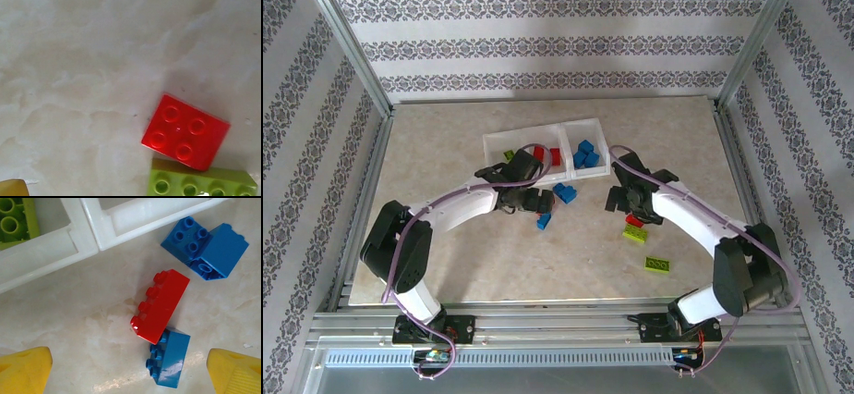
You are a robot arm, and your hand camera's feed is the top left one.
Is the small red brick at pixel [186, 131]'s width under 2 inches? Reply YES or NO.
YES
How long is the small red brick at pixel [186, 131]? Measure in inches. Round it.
2
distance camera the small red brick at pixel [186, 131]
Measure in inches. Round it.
6
